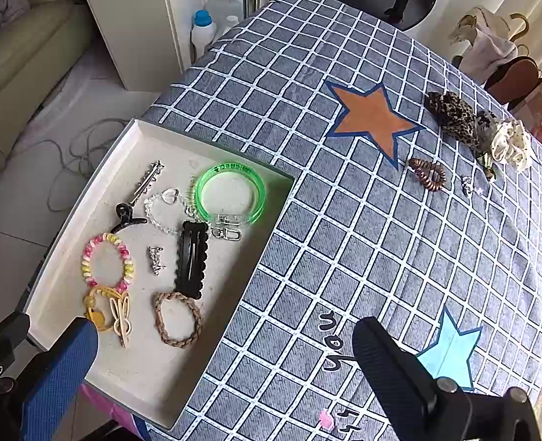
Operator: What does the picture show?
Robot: A tray of bracelets, hair clips and other small accessories sits on a table with a checked cloth, with more accessories lying around it and a dark gripper at the bottom.
Operator: Can you tell if the spot at <235, 324> is more than 0.2 m away from the camera? Answer yes or no.
Robot: Yes
Operator: Quick one: the checked blue tablecloth @ <379, 242> or the spot at <37, 388>, which is farther out from the camera?
Robot: checked blue tablecloth @ <379, 242>
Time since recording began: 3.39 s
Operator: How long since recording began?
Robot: It has been 3.39 s since recording began.
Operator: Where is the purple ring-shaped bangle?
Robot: The bangle is green, in the tray.
Operator: Distance of the black hair clip @ <191, 259> from the lens in m? Just the number.
Robot: 0.310
Operator: Which is further off, the white tray @ <69, 252> or the point @ <454, 117>?
Robot: point @ <454, 117>
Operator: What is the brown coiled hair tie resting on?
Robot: The checked tablecloth.
